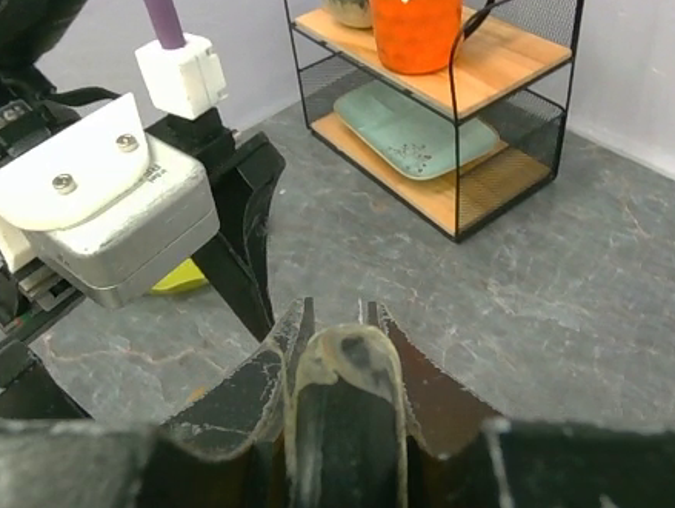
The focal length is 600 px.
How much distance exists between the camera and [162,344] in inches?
24.19

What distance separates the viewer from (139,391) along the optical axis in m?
0.579

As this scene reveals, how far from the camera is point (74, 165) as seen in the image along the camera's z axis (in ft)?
0.516

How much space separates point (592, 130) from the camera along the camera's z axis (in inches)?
29.52

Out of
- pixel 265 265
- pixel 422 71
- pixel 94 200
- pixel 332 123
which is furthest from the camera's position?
pixel 332 123

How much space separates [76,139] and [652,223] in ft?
2.049

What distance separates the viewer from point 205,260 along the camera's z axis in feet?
0.974

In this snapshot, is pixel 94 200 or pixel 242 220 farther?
pixel 242 220

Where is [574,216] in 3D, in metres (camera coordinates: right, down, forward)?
(0.263, -0.042, 0.659)

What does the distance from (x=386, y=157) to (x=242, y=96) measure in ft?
1.028

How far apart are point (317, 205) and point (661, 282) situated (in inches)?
15.02

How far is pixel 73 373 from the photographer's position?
0.604m

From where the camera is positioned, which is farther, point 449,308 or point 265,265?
point 449,308

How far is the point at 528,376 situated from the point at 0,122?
1.513 feet

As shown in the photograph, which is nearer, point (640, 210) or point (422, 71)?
point (422, 71)

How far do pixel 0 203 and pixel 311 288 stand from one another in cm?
49.2

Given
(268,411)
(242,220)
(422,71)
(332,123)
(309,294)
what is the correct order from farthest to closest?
(332,123)
(309,294)
(422,71)
(242,220)
(268,411)

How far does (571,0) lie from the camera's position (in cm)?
55.2

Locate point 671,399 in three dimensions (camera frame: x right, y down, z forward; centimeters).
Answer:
(28.1, 12.2, 50.2)

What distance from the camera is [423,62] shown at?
571 millimetres

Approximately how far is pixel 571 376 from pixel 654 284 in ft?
0.466

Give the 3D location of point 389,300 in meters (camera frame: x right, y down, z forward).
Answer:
(0.053, 0.047, 0.613)

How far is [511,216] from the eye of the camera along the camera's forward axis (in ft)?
2.203
